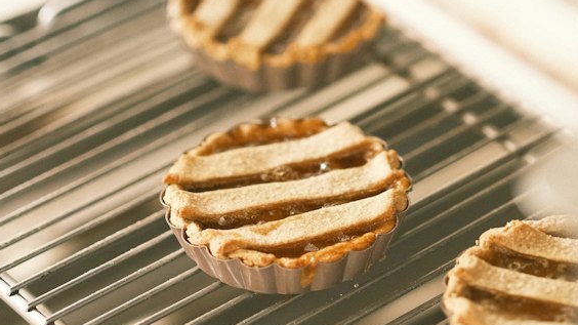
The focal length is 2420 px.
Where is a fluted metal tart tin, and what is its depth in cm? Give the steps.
Position in the image: (289, 273)
Opposite edges: (200, 268), (384, 253)
Size in pixels = √((384 - 200)² + (268 - 253)²) = 185 px
Real size ≈ 9.0 cm
Distance from the camera = focal length × real size / size in pixels = 2420 × 9.0 / 185 = 117.7 cm
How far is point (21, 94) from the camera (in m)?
1.358
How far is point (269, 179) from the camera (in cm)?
122.7
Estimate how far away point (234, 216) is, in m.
1.195
